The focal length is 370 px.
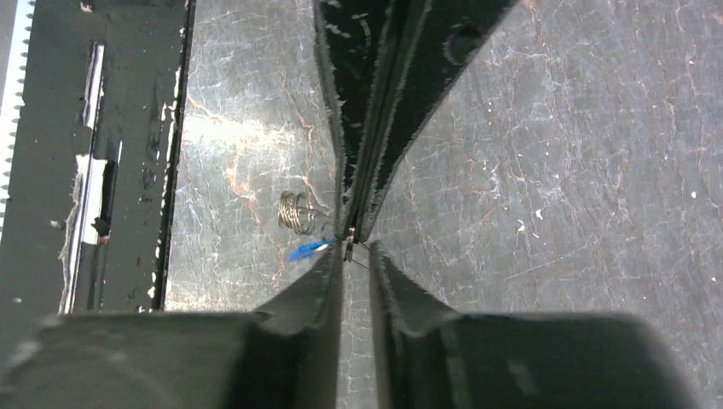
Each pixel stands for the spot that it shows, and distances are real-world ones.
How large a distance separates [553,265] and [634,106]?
20.8 centimetres

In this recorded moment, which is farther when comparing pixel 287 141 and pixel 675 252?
pixel 675 252

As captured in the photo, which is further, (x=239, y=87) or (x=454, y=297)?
(x=454, y=297)

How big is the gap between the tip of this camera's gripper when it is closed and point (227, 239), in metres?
0.20

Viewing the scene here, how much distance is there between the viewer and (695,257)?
0.41 meters

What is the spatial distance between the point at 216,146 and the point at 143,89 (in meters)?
0.08

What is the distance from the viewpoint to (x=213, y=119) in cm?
32.3

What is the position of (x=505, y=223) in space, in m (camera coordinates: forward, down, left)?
(0.369, 0.018, -0.146)

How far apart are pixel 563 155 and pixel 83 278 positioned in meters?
0.46

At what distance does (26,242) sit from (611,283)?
0.54m

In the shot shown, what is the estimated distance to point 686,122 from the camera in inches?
16.64

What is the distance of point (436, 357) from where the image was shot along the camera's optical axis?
0.128 feet

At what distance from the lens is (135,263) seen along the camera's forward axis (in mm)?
303

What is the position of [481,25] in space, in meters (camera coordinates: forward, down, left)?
(0.081, -0.040, -0.027)

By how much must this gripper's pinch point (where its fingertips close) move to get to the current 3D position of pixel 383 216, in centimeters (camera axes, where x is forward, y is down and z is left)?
(19.6, -0.7, -2.4)

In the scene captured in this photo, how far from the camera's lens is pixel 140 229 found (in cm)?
30.5

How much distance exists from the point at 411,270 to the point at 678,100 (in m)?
0.38

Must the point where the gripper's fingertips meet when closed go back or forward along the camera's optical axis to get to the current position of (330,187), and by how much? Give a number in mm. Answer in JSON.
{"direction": "forward", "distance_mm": 189}

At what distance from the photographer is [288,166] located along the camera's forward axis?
33.3 centimetres

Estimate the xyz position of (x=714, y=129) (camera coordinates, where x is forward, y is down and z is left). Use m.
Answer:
(0.430, -0.090, -0.417)

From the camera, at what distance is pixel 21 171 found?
0.29 m

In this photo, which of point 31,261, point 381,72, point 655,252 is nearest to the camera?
point 381,72

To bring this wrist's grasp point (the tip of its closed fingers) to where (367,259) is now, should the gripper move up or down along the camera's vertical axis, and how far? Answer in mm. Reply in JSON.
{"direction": "down", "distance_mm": 33}

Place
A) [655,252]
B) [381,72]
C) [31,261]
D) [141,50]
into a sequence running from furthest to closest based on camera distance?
[655,252]
[141,50]
[31,261]
[381,72]

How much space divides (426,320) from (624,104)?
460 mm

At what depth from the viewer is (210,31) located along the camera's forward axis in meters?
0.33

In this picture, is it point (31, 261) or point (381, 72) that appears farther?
point (31, 261)
